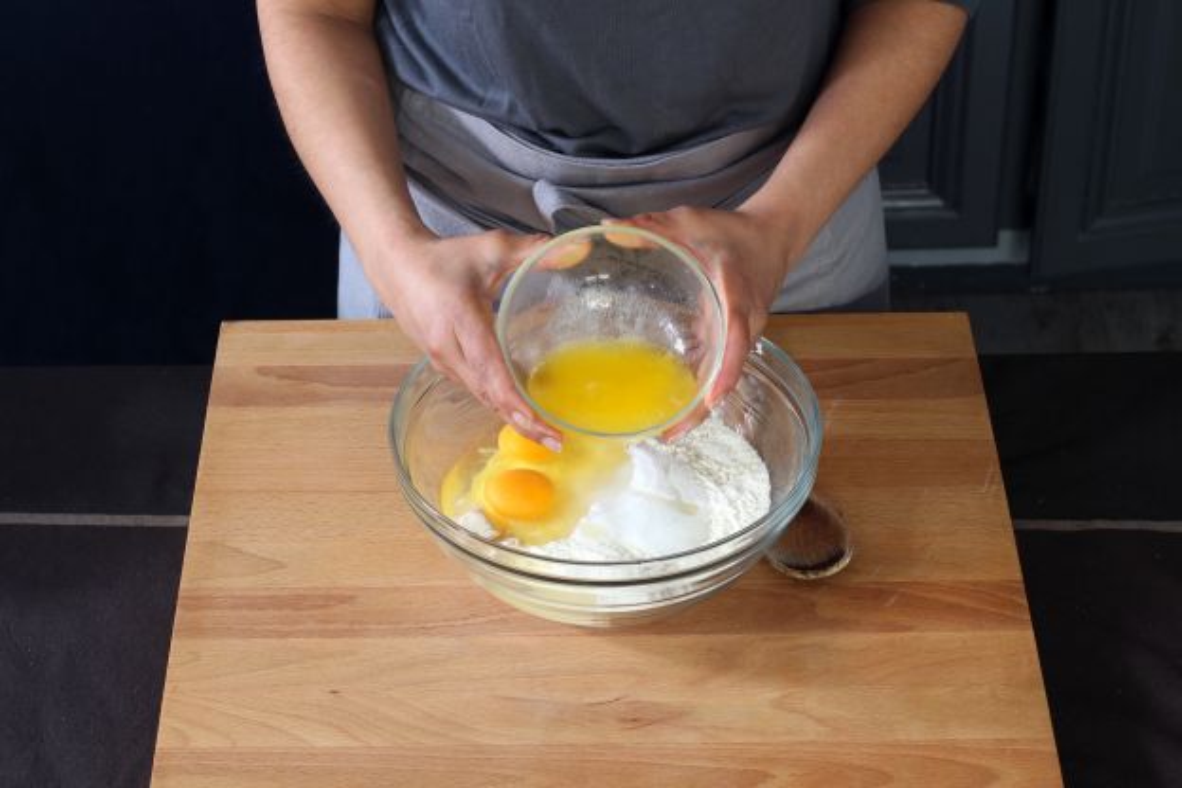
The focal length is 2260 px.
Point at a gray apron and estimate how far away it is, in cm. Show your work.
Location: (610, 188)
Edge pixels: (410, 177), (883, 233)
Size in the image = √((883 - 410)² + (233 - 177)²) = 476 px
Physical size ≈ 33.8 cm
Distance from the camera = focal length · physical size / size in the image = 2260 · 33.8 / 476 = 160.5 cm
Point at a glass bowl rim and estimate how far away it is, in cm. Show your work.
Location: (652, 561)
Edge pixels: (406, 493), (819, 459)
Size in the image = √((819 - 406)² + (493 - 459)²) = 414 px
Physical size ≈ 24.4 cm
Distance from the camera = focal length · physical size / size in the image = 2260 · 24.4 / 414 = 133.2 cm
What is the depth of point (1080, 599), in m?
1.568
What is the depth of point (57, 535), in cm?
168.5
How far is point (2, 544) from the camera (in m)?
1.680
